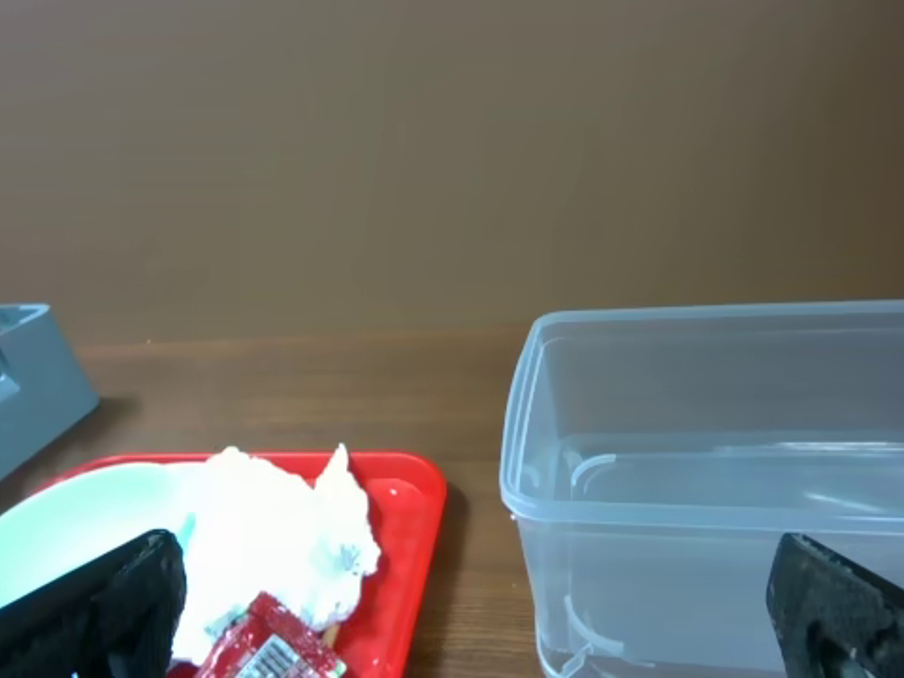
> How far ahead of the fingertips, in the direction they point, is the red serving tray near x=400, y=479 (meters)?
The red serving tray lies ahead of the gripper tips, along the gripper axis, by 0.262 m.
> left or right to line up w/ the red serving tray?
For alignment with the red serving tray, the direction of travel is left.
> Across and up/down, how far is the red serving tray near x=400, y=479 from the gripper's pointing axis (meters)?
To center the red serving tray near x=400, y=479 on the tool axis, the gripper moves 0.053 m left and 0.187 m down.
